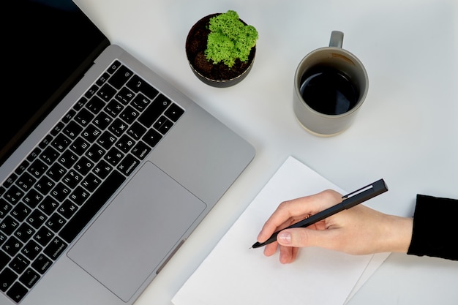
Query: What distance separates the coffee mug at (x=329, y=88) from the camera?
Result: 31.5 inches
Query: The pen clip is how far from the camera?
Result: 25.6 inches
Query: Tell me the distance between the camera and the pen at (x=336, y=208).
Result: 27.5 inches
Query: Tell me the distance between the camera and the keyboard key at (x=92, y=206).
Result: 31.4 inches
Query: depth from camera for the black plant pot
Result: 32.1 inches
